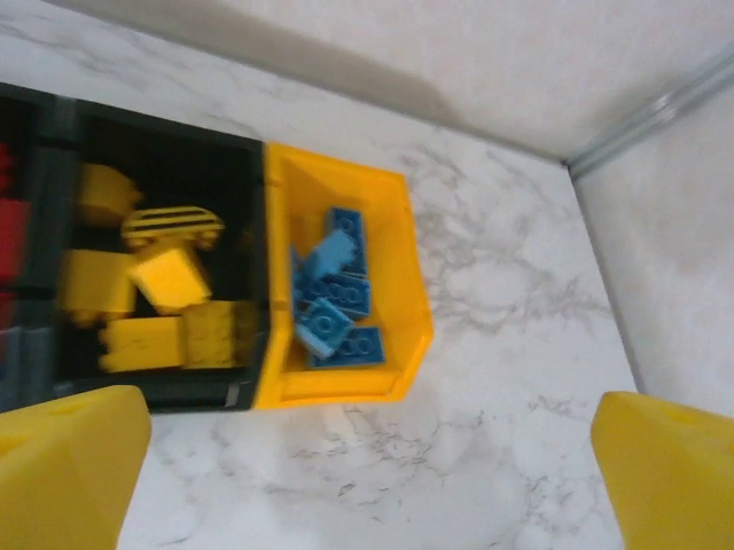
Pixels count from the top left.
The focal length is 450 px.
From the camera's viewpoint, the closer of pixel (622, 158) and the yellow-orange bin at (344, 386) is the yellow-orange bin at (344, 386).
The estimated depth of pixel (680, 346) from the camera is 21.9 in.
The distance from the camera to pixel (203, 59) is 16.5 in.
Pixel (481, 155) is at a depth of 22.9 in.
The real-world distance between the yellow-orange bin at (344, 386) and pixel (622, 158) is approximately 22.4 in.
